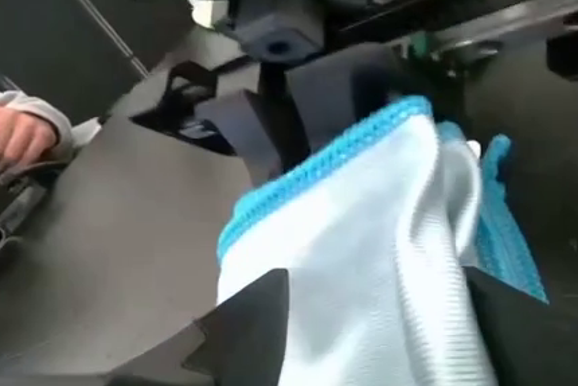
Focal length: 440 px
sideways offset the towel @ <366, 289> vs gripper
Tell me briefly.
Best guess: 0.2 centimetres left.
